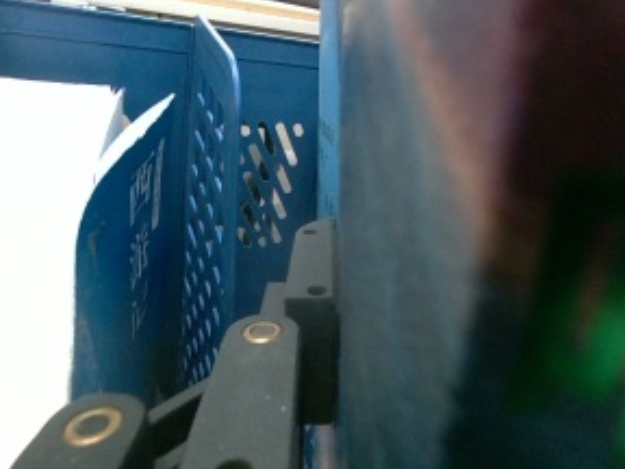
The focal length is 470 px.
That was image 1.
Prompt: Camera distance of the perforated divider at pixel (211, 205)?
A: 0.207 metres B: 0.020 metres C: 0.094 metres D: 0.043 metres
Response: A: 0.207 metres

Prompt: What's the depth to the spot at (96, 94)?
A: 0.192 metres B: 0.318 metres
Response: A: 0.192 metres

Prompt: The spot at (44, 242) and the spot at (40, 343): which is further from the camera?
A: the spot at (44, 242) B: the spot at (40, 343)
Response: A: the spot at (44, 242)

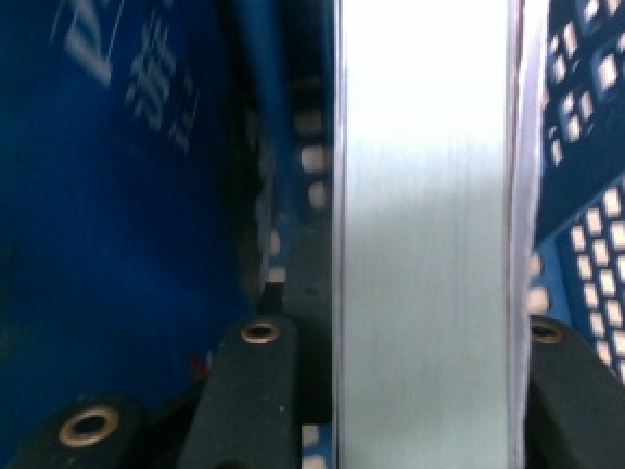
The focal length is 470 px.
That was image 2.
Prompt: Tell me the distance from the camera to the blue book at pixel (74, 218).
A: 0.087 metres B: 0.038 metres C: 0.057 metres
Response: A: 0.087 metres

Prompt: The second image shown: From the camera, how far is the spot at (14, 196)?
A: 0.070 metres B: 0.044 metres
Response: A: 0.070 metres

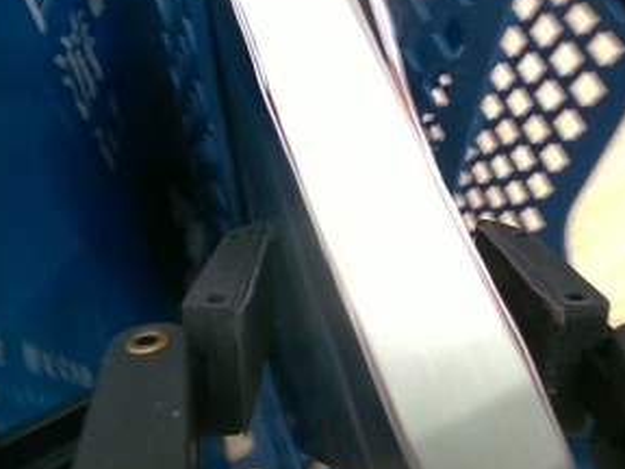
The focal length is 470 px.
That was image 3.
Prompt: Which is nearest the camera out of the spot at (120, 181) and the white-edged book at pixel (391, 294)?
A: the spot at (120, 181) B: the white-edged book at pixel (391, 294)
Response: B: the white-edged book at pixel (391, 294)

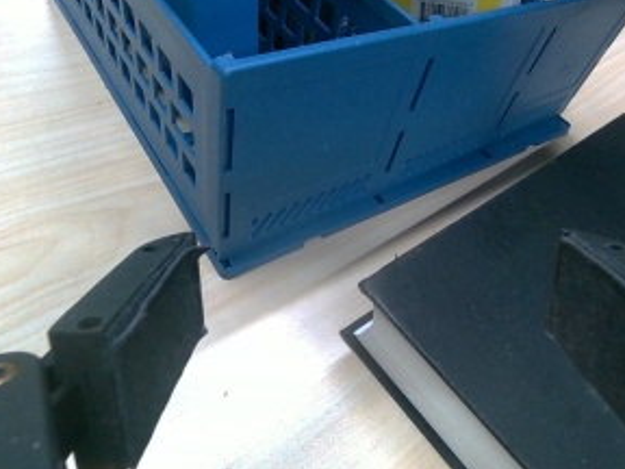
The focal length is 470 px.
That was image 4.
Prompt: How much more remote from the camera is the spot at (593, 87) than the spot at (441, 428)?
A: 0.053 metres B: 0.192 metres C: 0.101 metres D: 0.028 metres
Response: B: 0.192 metres

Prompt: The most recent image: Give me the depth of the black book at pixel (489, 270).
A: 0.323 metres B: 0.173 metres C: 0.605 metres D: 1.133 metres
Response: B: 0.173 metres

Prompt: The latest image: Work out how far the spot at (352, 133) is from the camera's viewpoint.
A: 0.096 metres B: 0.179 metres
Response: B: 0.179 metres

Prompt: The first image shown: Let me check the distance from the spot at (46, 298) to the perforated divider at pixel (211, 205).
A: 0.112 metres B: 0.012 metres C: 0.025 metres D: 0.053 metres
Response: A: 0.112 metres

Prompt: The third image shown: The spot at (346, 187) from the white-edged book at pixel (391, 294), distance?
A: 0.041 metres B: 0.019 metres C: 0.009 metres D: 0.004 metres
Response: B: 0.019 metres

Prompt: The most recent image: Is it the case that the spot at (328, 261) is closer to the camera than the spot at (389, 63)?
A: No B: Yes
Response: A: No

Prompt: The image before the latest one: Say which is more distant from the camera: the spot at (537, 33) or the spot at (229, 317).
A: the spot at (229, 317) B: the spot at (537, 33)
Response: B: the spot at (537, 33)

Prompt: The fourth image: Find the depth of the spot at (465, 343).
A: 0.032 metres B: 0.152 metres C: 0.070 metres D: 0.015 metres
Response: B: 0.152 metres

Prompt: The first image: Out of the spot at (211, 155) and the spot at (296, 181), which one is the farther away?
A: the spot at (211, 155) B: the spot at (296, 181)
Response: B: the spot at (296, 181)

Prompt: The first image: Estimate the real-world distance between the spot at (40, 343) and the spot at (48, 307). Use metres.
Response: 0.011 metres

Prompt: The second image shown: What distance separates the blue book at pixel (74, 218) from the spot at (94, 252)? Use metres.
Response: 0.009 metres

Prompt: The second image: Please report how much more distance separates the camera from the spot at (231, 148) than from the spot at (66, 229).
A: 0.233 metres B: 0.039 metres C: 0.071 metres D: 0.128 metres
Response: D: 0.128 metres

